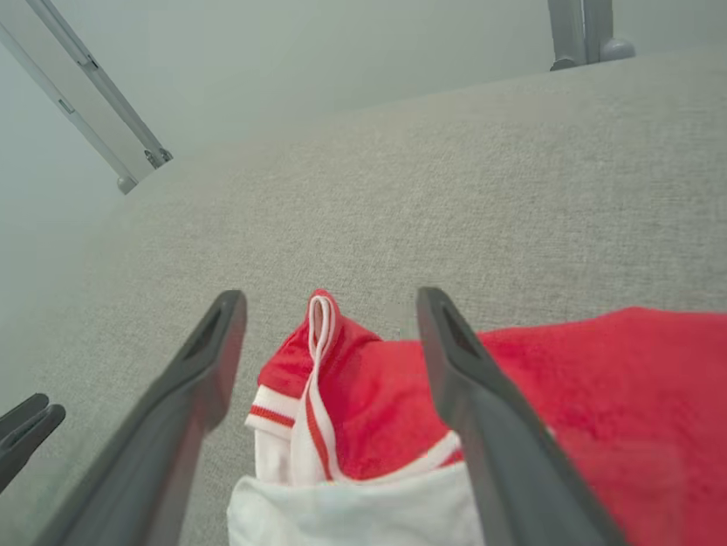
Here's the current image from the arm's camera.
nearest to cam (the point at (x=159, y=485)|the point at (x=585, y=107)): point at (x=159, y=485)
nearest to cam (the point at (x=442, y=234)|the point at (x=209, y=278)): point at (x=442, y=234)
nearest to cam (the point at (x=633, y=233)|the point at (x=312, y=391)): point at (x=312, y=391)
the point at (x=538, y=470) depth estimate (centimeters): 6.7
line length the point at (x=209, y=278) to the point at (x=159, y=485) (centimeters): 27.4
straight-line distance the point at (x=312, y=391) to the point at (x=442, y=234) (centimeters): 12.7
